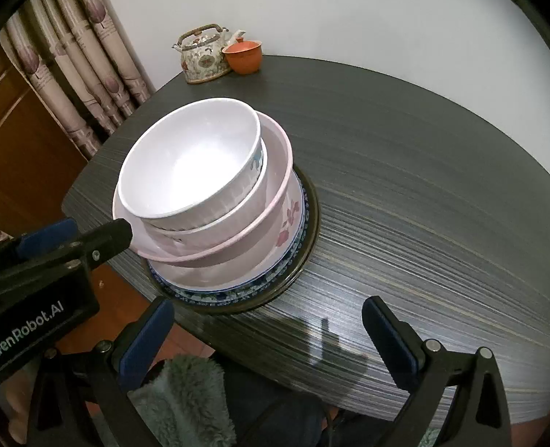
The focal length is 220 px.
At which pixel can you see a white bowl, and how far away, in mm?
(192, 167), 179 mm

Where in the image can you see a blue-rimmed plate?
(232, 299)

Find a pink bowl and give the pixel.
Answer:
(279,182)

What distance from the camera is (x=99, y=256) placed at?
0.078 m

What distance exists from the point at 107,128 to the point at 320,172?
0.875 meters

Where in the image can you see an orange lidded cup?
(243,57)

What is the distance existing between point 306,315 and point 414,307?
0.112 meters

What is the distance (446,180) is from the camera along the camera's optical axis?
24.0cm

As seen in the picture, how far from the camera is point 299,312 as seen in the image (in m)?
0.197

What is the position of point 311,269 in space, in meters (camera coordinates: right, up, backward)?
(0.036, -0.045, -0.215)

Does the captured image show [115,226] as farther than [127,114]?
No

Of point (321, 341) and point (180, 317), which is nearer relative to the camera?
point (321, 341)

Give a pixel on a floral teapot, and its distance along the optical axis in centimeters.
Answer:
[203,55], 37.0 centimeters

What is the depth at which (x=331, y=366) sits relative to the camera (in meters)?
0.170

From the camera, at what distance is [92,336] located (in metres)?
0.673

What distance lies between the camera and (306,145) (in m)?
0.289

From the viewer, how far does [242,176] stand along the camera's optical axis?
0.122 m

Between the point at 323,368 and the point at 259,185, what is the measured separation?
16.9cm

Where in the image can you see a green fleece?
(182, 403)

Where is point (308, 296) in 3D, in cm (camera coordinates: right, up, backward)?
(3.2, -6.9, -20.3)

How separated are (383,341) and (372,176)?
21.9cm

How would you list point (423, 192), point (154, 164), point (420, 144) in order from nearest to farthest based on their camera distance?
point (154, 164) → point (423, 192) → point (420, 144)

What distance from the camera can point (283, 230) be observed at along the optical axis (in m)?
0.199
